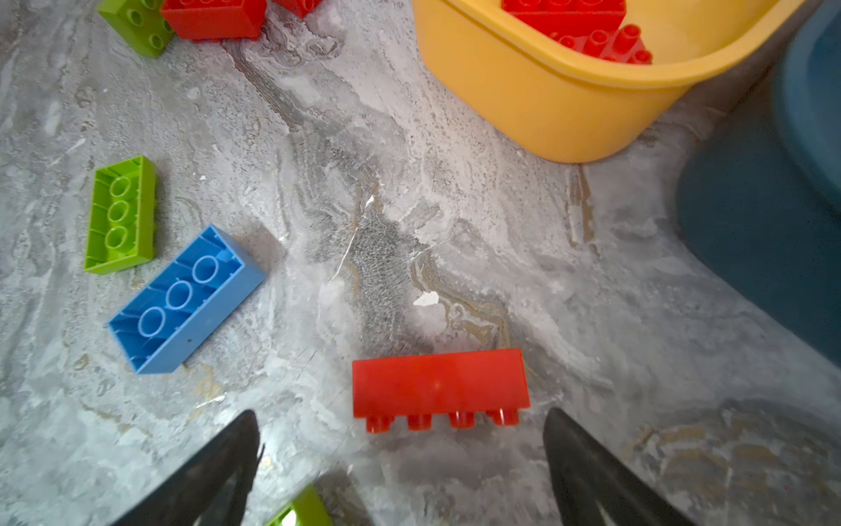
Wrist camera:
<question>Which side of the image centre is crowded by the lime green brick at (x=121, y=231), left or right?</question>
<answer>left</answer>
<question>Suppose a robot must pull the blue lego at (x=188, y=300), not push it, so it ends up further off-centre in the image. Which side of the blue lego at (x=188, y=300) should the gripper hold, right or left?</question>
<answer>left</answer>
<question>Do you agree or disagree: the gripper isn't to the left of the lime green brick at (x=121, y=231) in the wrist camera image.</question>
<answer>agree</answer>
